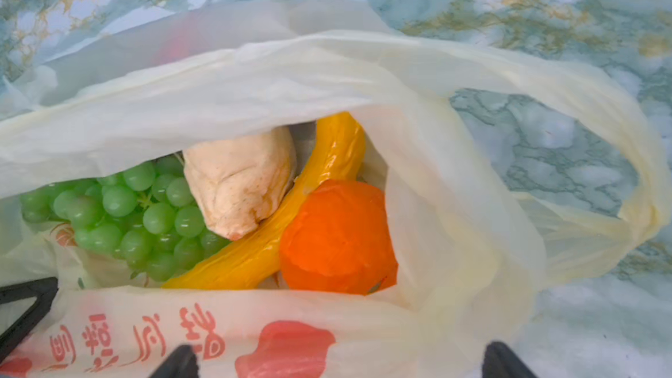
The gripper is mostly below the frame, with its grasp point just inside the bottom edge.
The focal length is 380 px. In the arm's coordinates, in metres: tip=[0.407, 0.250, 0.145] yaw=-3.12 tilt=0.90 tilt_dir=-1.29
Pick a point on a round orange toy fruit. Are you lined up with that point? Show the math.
Round orange toy fruit: pixel (336, 241)
Where the gripper would land if lowered straight down: (405, 341)
Error right in the image ≈ -0.024 m
Error up in the image ≈ 0.044 m
Image right, in the arm's axes = (cos(yaw), sin(yaw)) = (cos(-3.12), sin(-3.12)) = (-1.000, -0.022)
Image up, in the arm's axes = (-sin(yaw), cos(yaw)) = (0.022, -1.000)
Move = error right × image right + error up × image up = -0.024 × (-1.000, -0.022) + 0.044 × (0.022, -1.000) = (0.025, -0.043) m
New position = tip + move = (0.407, 0.250) + (0.025, -0.043) = (0.432, 0.207) m
Distance to move = √(0.025² + (-0.043)²) = 0.050 m
Lined up (within 0.02 m)? 0.050 ≥ 0.02, so no
